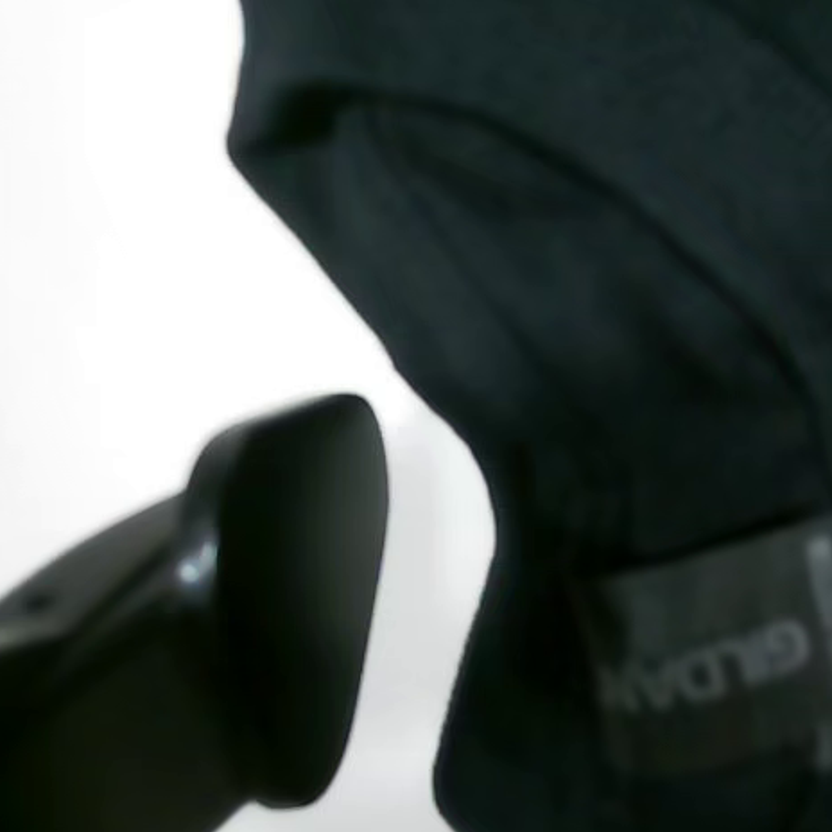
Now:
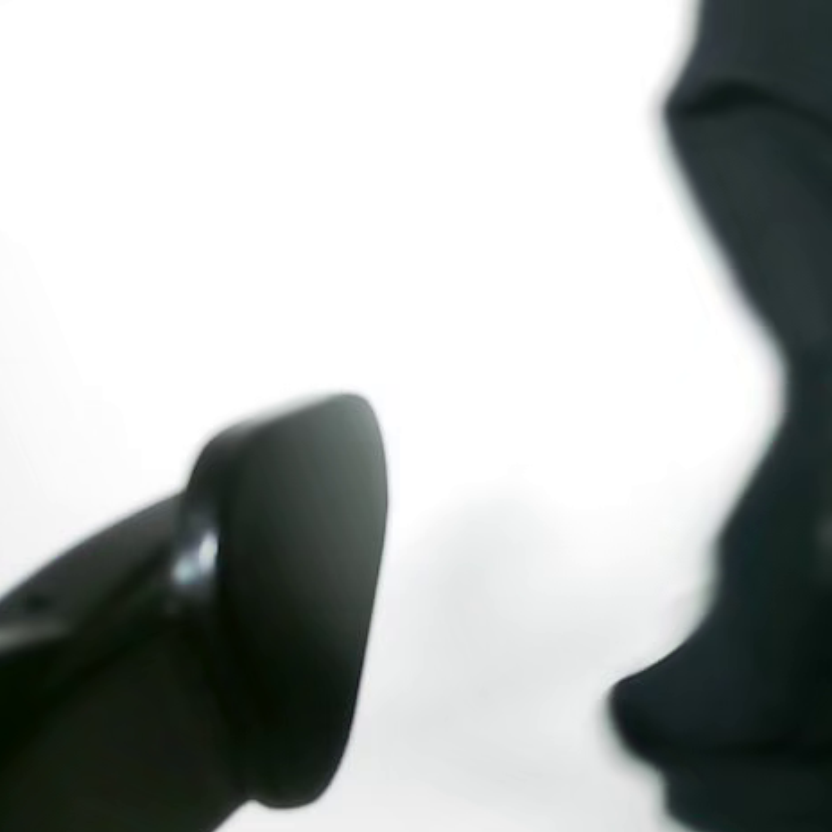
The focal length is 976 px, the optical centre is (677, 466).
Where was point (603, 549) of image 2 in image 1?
[248, 343]
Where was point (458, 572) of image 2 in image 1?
[53, 393]
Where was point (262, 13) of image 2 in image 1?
out of view
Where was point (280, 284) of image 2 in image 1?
out of view
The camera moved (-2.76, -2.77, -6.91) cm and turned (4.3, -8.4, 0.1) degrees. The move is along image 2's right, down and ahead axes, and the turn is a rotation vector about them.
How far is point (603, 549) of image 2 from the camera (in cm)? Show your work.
Same point in image 1: (248, 343)
Lens distortion: small
Without the rotation = (248, 343) rotated by (-4.3, 8.4, -0.1) degrees = (412, 422)
Parallax in x = 412 - 603 = -191 px
Pixels from centre = 412 - 677 = -265 px
Depth = (focal length * move right - pixels from centre * move ahead) / parallax = (976 * (-2.76) - (-265) * (-6.91)) / (-191) = (-2693.76 - 1831.15) / (-191) = -4524.91 / (-191) = 23.7 cm
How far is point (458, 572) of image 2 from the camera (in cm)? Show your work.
Same point in image 1: (53, 393)
Lens distortion: small
Without the rotation = (53, 393) rotated by (-4.3, 8.4, -0.1) degrees = (240, 470)
Parallax in x = 240 - 458 = -218 px
Pixels from centre = 240 - 677 = -437 px
Depth = (focal length * move right - pixels from centre * move ahead) / parallax = (976 * (-2.76) - (-437) * (-6.91)) / (-218) = (-2693.76 - 3019.67) / (-218) = -5713.43 / (-218) = 26.2 cm
